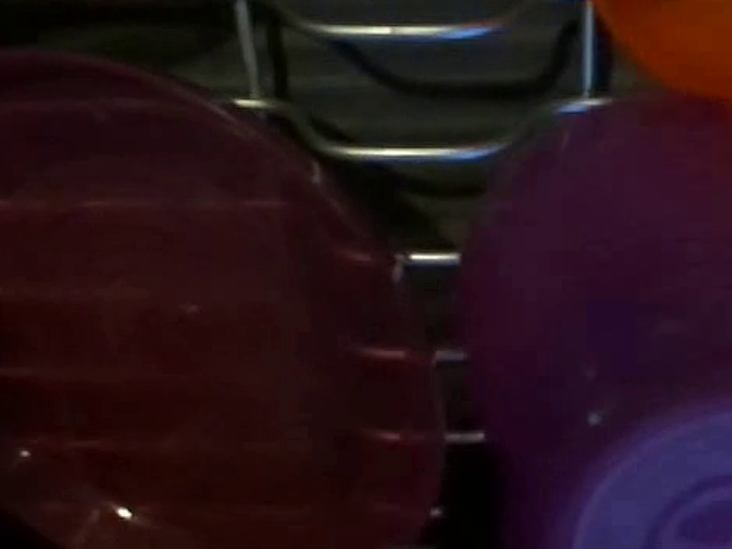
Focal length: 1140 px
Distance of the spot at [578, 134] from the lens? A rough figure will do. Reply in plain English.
It's about 0.18 m away.
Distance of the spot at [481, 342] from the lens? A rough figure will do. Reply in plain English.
It's about 0.17 m away.
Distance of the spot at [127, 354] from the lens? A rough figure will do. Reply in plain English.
It's about 0.37 m away.
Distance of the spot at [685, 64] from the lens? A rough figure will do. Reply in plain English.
It's about 0.22 m away.
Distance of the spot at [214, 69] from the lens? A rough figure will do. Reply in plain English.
It's about 0.34 m away.
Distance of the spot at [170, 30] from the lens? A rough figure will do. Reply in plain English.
It's about 0.33 m away.
